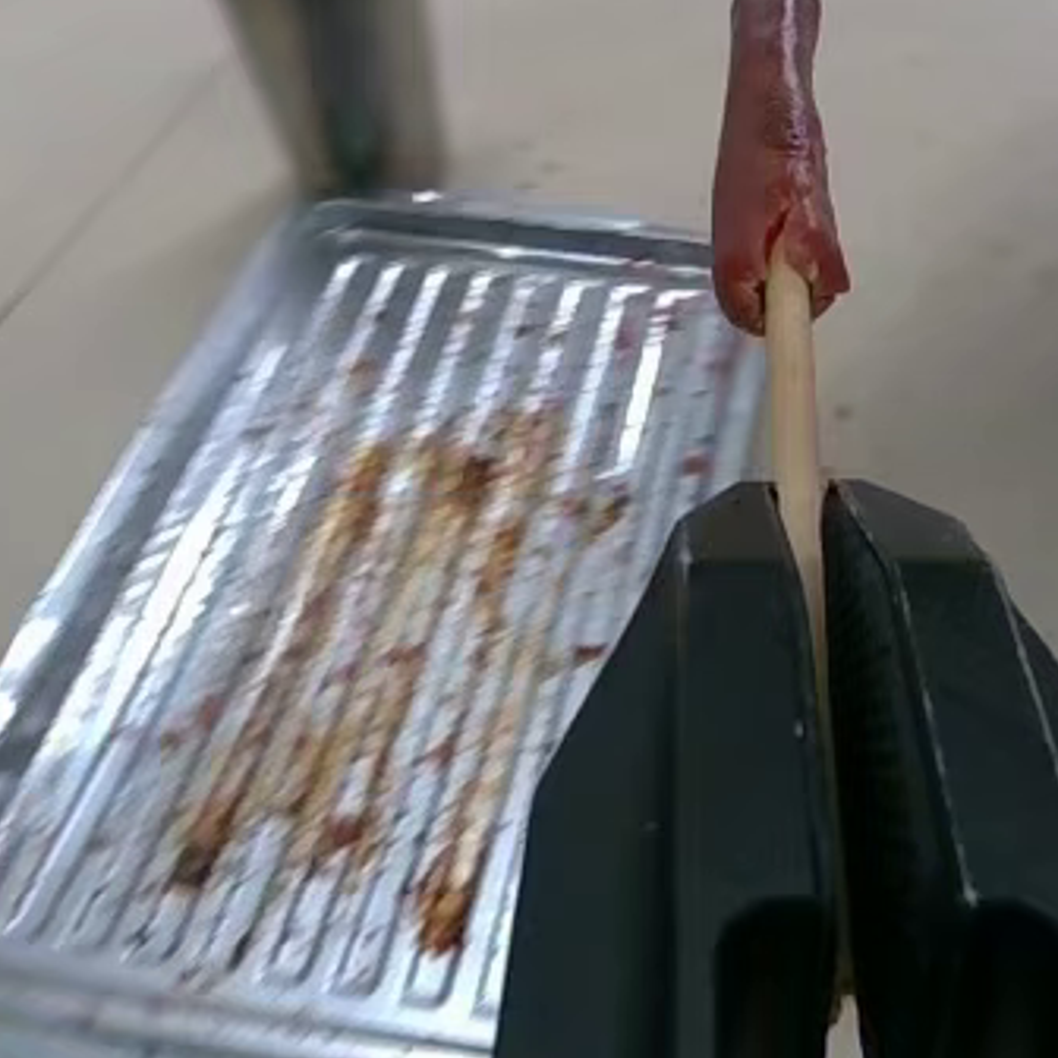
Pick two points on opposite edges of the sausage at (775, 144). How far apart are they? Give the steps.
Physical size ≈ 1.2 cm
Opposite edges: (720, 150), (823, 139)
Size in the image = √((823 - 720)² + (150 - 139)²) = 104 px
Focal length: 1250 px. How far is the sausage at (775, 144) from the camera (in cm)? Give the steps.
Distance = focal length · physical size / size in the image = 1250 · 1.2 / 104 = 14.4 cm
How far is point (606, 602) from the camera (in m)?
0.252
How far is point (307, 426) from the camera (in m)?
0.294
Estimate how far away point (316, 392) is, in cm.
30.2
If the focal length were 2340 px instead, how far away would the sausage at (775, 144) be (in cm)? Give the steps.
Distance = focal length · physical size / size in the image = 2340 · 1.2 / 104 = 27.0 cm
